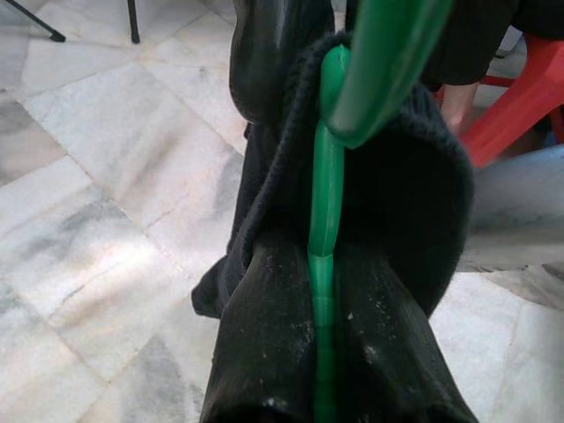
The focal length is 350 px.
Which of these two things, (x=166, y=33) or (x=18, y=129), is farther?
(x=166, y=33)

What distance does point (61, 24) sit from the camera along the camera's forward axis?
1053 mm

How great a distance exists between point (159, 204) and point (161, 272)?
6.85 inches

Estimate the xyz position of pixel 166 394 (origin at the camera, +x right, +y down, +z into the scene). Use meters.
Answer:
(-0.245, 0.373, 0.720)

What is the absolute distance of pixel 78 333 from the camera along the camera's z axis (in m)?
0.74

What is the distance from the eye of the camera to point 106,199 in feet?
2.83

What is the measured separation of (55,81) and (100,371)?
2.576ft

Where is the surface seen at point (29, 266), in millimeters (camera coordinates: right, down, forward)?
(-577, 121, 783)

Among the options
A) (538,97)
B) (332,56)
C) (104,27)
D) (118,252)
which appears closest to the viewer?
(332,56)

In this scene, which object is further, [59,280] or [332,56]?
[59,280]

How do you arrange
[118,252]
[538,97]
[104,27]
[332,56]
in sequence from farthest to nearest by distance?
[104,27]
[118,252]
[538,97]
[332,56]

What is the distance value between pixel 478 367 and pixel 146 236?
828 millimetres

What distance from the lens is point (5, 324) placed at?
73.4 centimetres

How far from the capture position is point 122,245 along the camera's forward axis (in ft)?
2.70

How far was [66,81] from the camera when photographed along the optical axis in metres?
0.98

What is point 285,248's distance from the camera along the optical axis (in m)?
0.07

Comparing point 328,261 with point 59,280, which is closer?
point 328,261

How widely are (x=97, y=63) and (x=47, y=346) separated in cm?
76.9

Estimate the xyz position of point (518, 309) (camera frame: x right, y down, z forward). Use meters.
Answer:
(0.574, 0.240, 0.873)

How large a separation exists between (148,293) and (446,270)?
799mm

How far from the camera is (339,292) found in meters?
0.07

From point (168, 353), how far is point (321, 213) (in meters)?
0.79

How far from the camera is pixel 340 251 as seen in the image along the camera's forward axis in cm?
7.3
